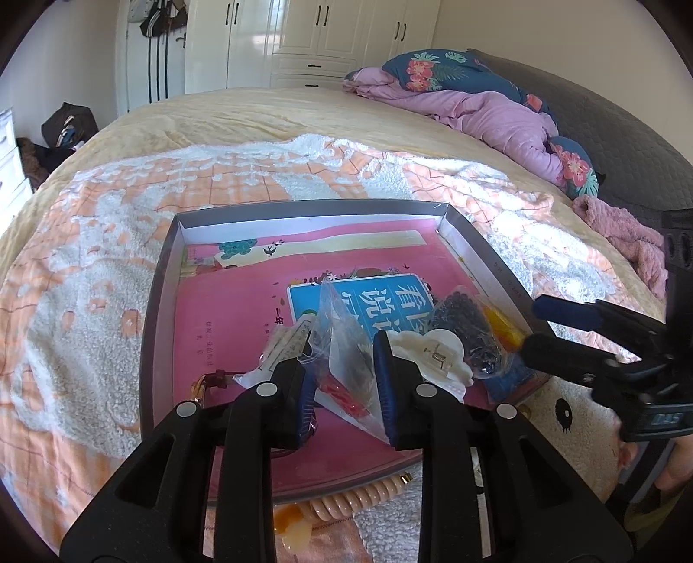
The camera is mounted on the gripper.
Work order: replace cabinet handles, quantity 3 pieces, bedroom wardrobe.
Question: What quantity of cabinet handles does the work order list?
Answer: The work order lists 3 pieces.

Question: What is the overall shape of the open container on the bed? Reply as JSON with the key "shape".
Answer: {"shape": "square with rounded corners"}

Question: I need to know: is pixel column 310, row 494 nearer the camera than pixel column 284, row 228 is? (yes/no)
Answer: Yes.

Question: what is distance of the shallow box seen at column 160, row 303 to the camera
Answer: ~0.154 metres.

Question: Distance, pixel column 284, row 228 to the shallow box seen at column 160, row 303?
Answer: ~0.139 metres.

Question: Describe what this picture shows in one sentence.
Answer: A black gripper reaches over a shallow, pink-lined box of small items resting on a bed, with white cabinets in the background.

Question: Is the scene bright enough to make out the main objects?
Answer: Yes, the scene is lit well enough to make out the main objects clearly.

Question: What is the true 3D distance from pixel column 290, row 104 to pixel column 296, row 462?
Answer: ~1.024 metres.

